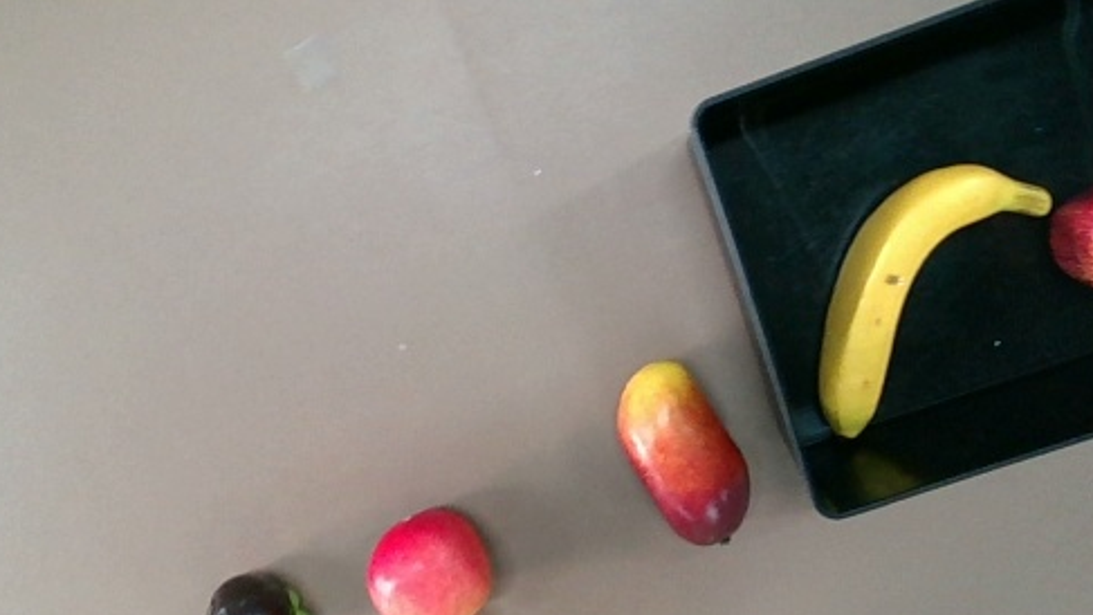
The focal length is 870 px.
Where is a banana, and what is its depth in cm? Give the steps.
Position in the image: (959, 196)
Endpoints: (819, 377), (994, 172)
Apparent size = √((994 - 819)² + (377 - 172)²) = 270 px
Physical size ≈ 15.9 cm
Depth = focal length × physical size / apparent size = 870 × 15.9 / 270 = 51.2 cm
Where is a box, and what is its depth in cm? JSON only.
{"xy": [1078, 75], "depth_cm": 53.0}
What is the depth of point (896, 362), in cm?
56.5
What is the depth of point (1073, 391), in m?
0.516
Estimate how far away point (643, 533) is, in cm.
59.1
